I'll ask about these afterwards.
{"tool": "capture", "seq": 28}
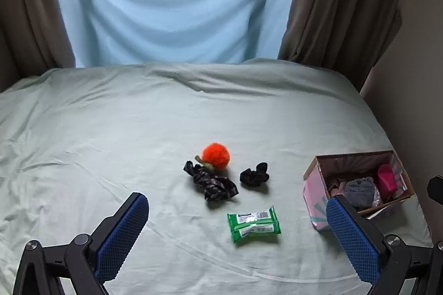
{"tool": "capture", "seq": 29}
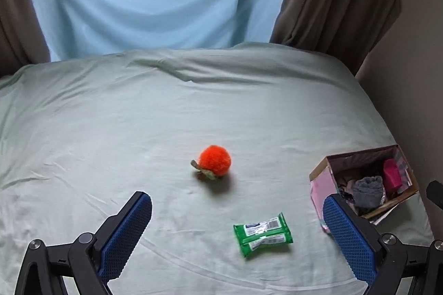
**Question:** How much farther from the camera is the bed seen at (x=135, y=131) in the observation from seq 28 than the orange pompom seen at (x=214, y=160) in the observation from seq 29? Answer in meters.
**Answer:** 0.151

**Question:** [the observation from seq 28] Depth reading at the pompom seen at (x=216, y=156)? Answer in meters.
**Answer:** 0.517

